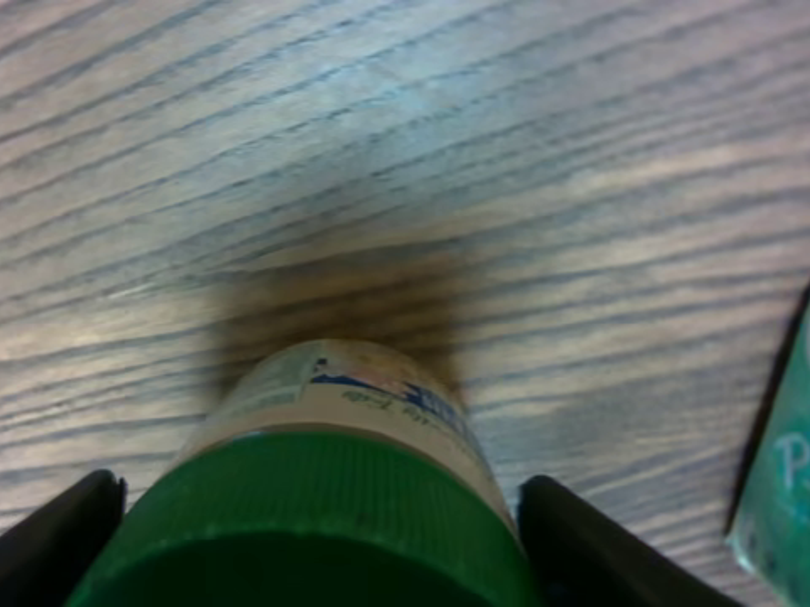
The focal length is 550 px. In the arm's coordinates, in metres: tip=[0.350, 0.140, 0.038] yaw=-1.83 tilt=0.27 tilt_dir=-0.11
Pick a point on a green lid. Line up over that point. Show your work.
Green lid: at (301, 520)
Spot straight below the gripper: (343, 408)
Gap right in the image ~ -0.002 m
Gap up in the image ~ 0.018 m (measured in the arm's xy plane; from this camera angle, the point appears below the landing spot)
Image right, in the arm's axes = (cos(yaw), sin(yaw)) = (cos(-1.83), sin(-1.83)) = (-0.256, -0.967)
Image up, in the arm's axes = (-sin(yaw), cos(yaw)) = (0.967, -0.256)
Move = gap right * image right + gap up * image up = -0.002 * (-0.256, -0.967) + 0.018 * (0.967, -0.256) = (0.018, -0.003) m
Target = tip + move = (0.350, 0.140) + (0.018, -0.003) = (0.368, 0.137) m
Distance to move = sqrt(0.018**2 + (-0.003)**2) = 0.018 m
Lined up before moving (within 0.02 m)? 0.018 < 0.02, so yes
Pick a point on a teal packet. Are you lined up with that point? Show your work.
Teal packet: at (804, 538)
Spot straight below the gripper: (343, 408)
Gap right in the image ~ 0.098 m
Gap up in the image ~ -0.017 m
Image right, in the arm's axes = (cos(yaw), sin(yaw)) = (cos(-1.83), sin(-1.83)) = (-0.256, -0.967)
Image up, in the arm's axes = (-sin(yaw), cos(yaw)) = (0.967, -0.256)
Move = gap right * image right + gap up * image up = 0.098 * (-0.256, -0.967) + (-0.017) * (0.967, -0.256) = (-0.042, -0.090) m
Target = tip + move = (0.350, 0.140) + (-0.042, -0.090) = (0.308, 0.050) m
Distance to move = sqrt((-0.042)**2 + (-0.090)**2) = 0.099 m
Lined up (within 0.02 m)? 0.099 >= 0.02, so no
